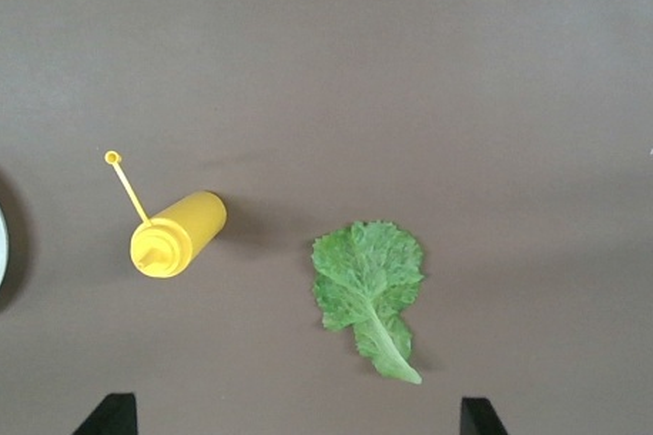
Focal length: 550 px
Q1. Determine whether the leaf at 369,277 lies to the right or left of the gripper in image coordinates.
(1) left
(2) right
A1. 2

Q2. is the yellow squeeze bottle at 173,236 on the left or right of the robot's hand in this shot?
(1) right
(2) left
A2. 2

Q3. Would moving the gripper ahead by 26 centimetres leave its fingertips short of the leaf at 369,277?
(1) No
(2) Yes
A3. 2

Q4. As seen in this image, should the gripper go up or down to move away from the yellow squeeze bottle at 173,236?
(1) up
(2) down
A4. 2

